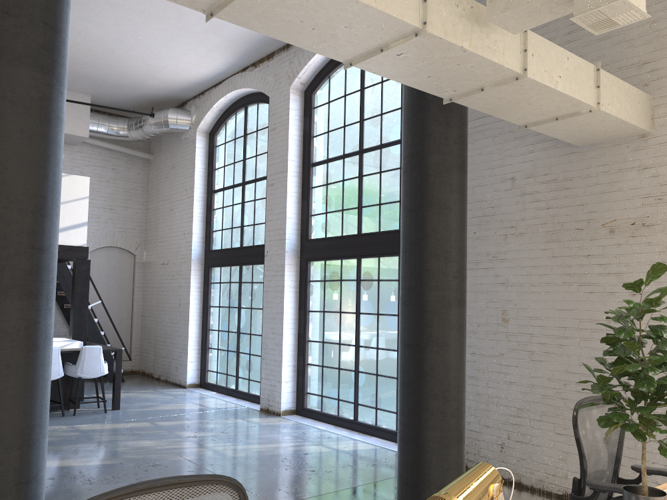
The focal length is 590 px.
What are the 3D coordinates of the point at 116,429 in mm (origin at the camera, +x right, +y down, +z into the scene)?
(-2675, 2208, 7243)

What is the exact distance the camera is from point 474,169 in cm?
596

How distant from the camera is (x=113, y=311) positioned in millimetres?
12204

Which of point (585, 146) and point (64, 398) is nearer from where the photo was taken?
point (585, 146)

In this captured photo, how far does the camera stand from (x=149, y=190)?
12596mm

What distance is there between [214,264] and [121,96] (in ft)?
12.3

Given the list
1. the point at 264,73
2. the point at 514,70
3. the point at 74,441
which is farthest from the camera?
the point at 264,73

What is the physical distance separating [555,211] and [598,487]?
8.91 ft

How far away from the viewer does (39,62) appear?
2.74m

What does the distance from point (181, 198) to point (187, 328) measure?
250 centimetres

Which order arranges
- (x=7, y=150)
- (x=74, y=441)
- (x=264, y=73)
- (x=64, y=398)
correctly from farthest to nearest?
(x=264, y=73) > (x=64, y=398) > (x=74, y=441) > (x=7, y=150)

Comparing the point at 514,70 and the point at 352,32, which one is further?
the point at 514,70

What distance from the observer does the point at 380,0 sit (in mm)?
2800

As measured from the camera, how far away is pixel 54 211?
2822 millimetres

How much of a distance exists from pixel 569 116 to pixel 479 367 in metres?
2.58

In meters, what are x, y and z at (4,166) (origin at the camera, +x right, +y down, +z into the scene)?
(-1.45, -0.37, 2.61)

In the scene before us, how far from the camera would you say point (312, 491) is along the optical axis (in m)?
5.03

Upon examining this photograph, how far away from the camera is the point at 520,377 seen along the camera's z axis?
5371 millimetres

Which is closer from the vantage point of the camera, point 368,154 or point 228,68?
point 368,154

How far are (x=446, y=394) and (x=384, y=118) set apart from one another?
4.15 meters

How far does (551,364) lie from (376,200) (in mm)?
3195

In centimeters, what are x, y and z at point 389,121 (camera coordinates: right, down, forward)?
(70, -161, 744)

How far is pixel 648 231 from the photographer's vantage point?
15.1 ft
